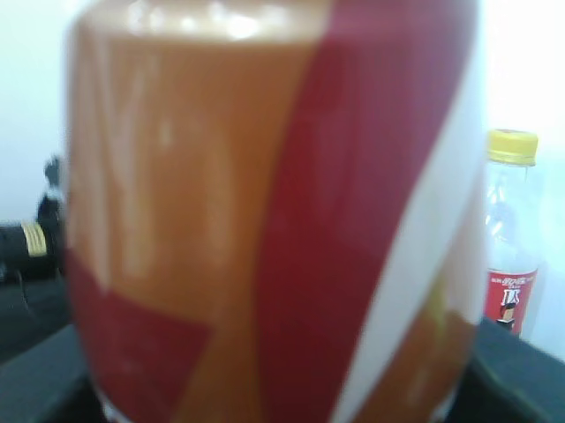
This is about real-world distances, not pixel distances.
Operator: Kindly provide the distance between the spot at (505, 253) and the spot at (505, 278). Tell me briefly.
Robot: Estimated: 1.2 cm.
Operator: Tell me the distance between the camera and the spot at (505, 278). Tell me briefly.
Robot: Its depth is about 20.4 cm.
Operator: Estimate how far from the lens the spot at (531, 156) is. Tell me briefly.
Robot: Maybe 19.8 cm.
Operator: Does the spot at (505, 253) sit beyond the 10 cm mark from the camera?
Robot: Yes.
